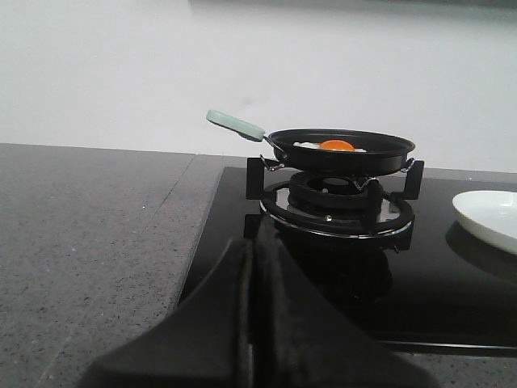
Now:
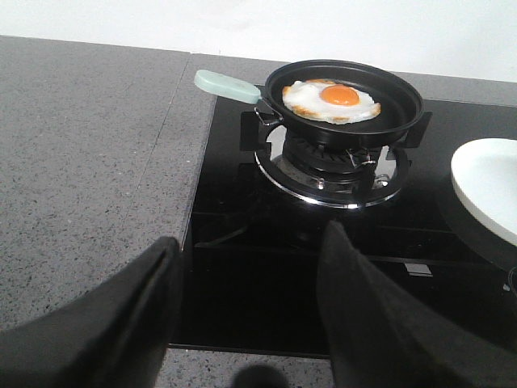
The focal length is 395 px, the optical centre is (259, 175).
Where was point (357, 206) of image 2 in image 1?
[368, 236]
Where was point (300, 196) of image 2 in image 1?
[309, 230]
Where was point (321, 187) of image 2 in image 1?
[328, 219]
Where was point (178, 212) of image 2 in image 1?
[185, 243]
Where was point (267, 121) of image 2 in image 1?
[272, 167]
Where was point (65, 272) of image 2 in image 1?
[65, 283]
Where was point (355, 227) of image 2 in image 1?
[369, 251]
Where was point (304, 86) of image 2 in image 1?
[304, 143]
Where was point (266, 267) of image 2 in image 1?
hidden
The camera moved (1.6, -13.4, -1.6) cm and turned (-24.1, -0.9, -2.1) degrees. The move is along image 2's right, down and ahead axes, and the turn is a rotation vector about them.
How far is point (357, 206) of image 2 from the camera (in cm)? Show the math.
In image 1: (368, 236)
Lens distortion: small
Without the rotation = (368, 236) rotated by (24.1, 0.9, 2.1) degrees = (378, 71)
Disparity in y = 71 - 206 = -135 px
Pixels from centre = 71 - 175 = -104 px
Depth = (focal length * move down - pixels from centre * move ahead) / disparity = (395 * (-13.4) - (-104) * (-1.6)) / (-135) = (-5293 - 166.4) / (-135) = -5459.4 / (-135) = 40.4 cm
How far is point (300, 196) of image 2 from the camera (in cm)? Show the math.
In image 1: (309, 230)
Lens distortion: small
Without the rotation = (309, 230) rotated by (24.1, 0.9, 2.1) degrees = (318, 62)
Disparity in y = 62 - 196 = -134 px
Pixels from centre = 62 - 175 = -113 px
Depth = (focal length * move down - pixels from centre * move ahead) / disparity = (395 * (-13.4) - (-113) * (-1.6)) / (-134) = (-5293 - 180.8) / (-134) = -5473.8 / (-134) = 40.8 cm
